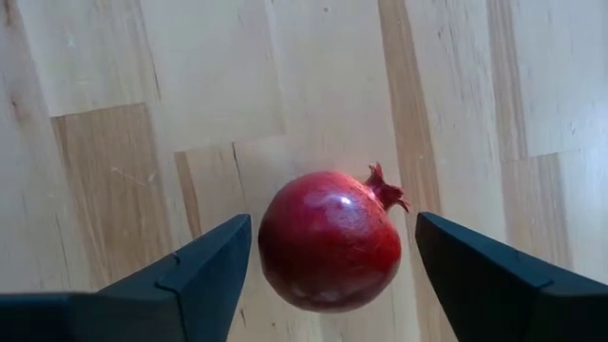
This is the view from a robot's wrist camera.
**Question:** What is the distance between the camera and the pomegranate at pixel <331, 240>? (Unit: inches)
**Answer:** 3.8 inches

**Question:** Can you tell how far the spot at <400, 212> is from the camera? (Unit: inches)
**Answer:** 5.2 inches

**Question:** In this picture, how far from the camera is the spot at <260, 157>? (Unit: inches)
**Answer:** 5.0 inches

